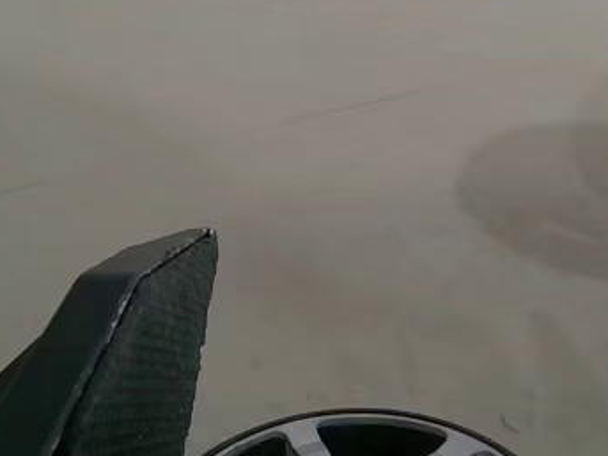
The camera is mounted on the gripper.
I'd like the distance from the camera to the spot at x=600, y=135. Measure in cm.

About 25.2 centimeters

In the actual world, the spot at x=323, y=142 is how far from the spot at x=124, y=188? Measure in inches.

About 3.0 inches

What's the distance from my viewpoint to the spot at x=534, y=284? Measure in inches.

About 7.7 inches

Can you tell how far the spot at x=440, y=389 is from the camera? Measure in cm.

About 17.2 centimeters

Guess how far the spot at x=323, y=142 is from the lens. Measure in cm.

About 27.2 centimeters

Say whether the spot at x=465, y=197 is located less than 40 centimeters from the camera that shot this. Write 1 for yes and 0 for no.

1

